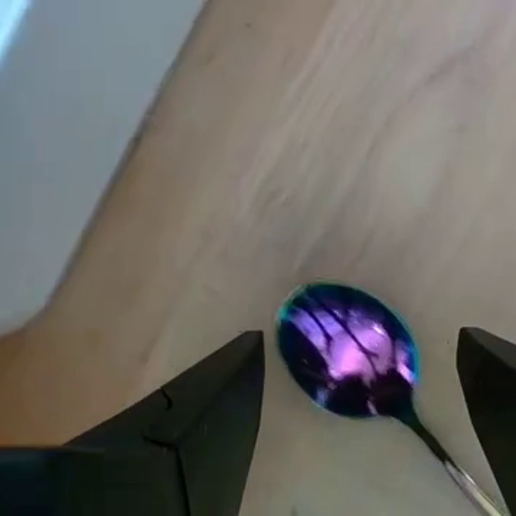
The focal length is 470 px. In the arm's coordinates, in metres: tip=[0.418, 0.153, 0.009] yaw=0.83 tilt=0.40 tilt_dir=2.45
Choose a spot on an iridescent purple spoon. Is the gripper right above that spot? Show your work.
Iridescent purple spoon: pixel (349, 351)
Going straight down, the gripper lands at: (357, 342)
Offset right in the image: about -0.002 m
Offset up in the image: about -0.002 m
Image right, in the arm's axes = (cos(yaw), sin(yaw)) = (cos(0.83), sin(0.83)) = (0.675, 0.738)
Image up, in the arm's axes = (-sin(yaw), cos(yaw)) = (-0.738, 0.675)
Move = offset right * image right + offset up * image up = -0.002 * (0.675, 0.738) + (-0.002) * (-0.738, 0.675) = (0.000, -0.003) m
Target = tip + move = (0.418, 0.153) + (0.000, -0.003) = (0.418, 0.150) m
Distance to move = sqrt(0.000^2 + (-0.003)^2) = 0.003 m
Lined up (within 0.02 m)? 0.003 < 0.02, so yes
